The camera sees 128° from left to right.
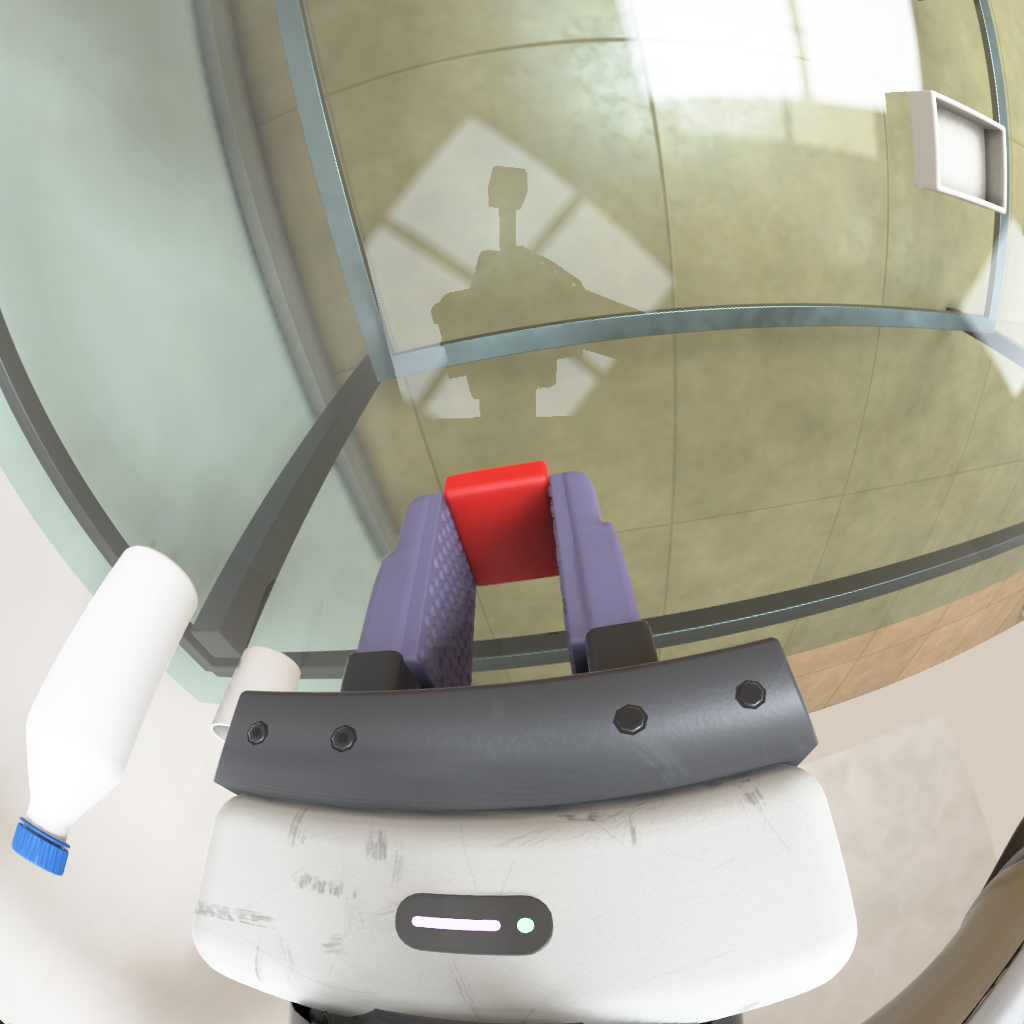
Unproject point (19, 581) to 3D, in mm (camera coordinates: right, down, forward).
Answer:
(-463, 65, 246)

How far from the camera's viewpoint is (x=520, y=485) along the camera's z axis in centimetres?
11.6

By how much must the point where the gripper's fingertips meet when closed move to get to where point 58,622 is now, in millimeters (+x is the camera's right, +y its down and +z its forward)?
(-451, 104, 155)

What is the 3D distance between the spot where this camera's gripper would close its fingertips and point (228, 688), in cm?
26.6

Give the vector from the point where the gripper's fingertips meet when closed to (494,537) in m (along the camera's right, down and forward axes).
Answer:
(-0.004, 0.000, -0.004)

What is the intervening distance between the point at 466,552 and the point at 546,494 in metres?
0.03

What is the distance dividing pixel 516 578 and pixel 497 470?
0.04 m

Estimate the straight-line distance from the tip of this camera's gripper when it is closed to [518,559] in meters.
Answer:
0.008

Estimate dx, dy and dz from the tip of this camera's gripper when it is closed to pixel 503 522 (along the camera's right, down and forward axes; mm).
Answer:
(-1, -4, -7)

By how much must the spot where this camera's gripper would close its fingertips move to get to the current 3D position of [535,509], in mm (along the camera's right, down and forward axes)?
(7, -7, -10)

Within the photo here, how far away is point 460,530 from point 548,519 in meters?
0.02

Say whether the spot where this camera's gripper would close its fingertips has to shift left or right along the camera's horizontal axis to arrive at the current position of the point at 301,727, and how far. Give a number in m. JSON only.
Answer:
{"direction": "left", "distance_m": 0.034}

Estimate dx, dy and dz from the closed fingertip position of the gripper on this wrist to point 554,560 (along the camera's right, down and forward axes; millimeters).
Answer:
(13, 8, 2)

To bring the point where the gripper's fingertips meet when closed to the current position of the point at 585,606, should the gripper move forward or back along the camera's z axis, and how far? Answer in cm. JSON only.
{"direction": "back", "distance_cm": 4.9}

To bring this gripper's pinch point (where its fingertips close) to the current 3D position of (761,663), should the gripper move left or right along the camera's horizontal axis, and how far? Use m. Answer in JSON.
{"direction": "right", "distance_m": 0.038}

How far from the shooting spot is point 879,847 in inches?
85.59

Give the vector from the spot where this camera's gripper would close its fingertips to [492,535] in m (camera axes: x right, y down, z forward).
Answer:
(-0.005, 0.000, -0.005)

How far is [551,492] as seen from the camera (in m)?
0.11

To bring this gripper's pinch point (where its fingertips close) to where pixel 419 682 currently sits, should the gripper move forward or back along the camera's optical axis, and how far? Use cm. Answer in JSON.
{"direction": "back", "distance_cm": 4.5}

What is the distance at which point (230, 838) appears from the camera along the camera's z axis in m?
0.05
